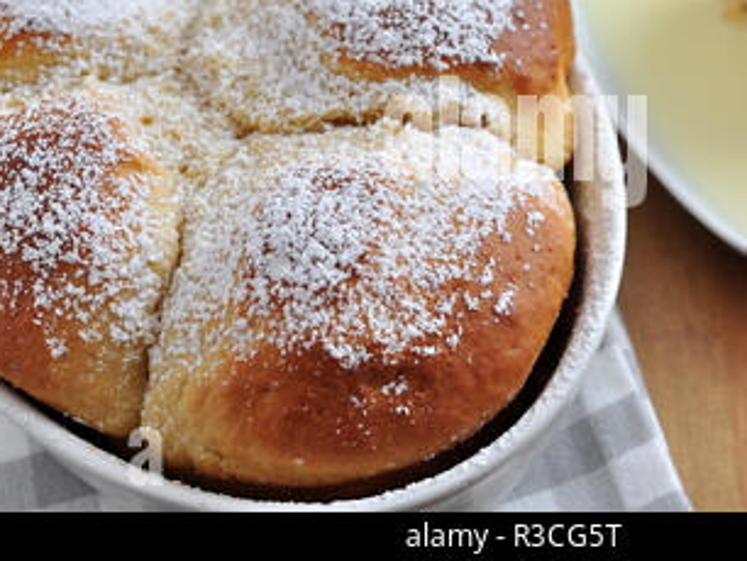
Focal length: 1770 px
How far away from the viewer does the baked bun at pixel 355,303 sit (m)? 0.370
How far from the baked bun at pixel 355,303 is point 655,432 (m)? 0.123
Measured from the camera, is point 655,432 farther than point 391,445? yes
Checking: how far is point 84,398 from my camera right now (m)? 0.376
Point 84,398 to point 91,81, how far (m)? 0.077
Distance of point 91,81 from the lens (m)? 0.408
